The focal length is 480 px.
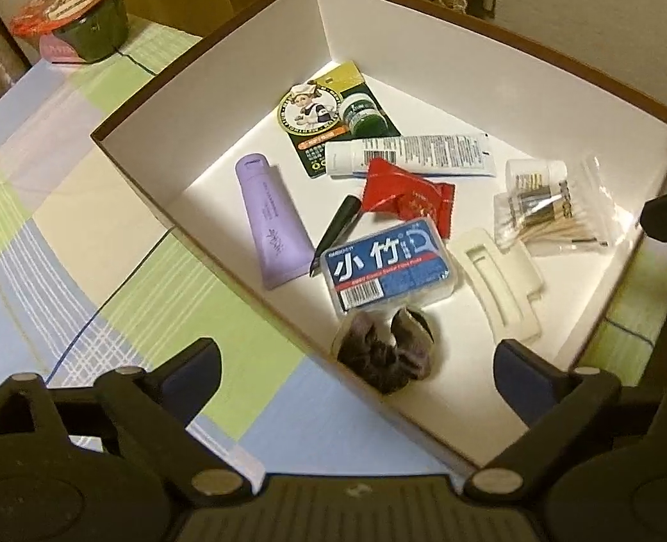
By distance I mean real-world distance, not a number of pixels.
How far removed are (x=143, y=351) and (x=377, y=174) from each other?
233 mm

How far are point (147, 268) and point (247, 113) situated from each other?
0.552ft

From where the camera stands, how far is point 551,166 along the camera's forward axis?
0.34 m

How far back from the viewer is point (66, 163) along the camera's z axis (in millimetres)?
476

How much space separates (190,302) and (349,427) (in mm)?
161

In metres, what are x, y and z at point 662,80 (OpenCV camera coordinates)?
(0.567, -0.319, 0.634)

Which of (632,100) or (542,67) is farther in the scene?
(542,67)

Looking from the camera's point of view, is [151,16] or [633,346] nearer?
[633,346]

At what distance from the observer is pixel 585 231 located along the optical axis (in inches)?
12.08

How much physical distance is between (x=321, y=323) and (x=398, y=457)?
11.0 centimetres

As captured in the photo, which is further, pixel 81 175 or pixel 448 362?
pixel 81 175

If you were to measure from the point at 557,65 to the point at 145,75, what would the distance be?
1.515 feet

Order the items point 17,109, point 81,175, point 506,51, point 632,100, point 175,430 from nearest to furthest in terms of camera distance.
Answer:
point 175,430
point 632,100
point 506,51
point 81,175
point 17,109

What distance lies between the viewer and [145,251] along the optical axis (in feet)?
1.33

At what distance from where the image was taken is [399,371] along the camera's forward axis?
290mm

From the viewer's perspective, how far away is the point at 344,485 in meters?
0.06

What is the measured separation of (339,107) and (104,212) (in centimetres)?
25.1

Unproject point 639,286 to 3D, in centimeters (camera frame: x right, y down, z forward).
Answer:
(23.2, 1.7, 31.0)

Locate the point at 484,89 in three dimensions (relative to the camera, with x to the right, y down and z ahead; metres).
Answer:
(0.120, -0.144, 0.349)

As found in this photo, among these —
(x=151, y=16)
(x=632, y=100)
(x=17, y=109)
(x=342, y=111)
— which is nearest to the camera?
(x=632, y=100)

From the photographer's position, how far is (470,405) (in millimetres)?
301

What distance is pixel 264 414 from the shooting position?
1.065ft

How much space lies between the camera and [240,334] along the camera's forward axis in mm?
355
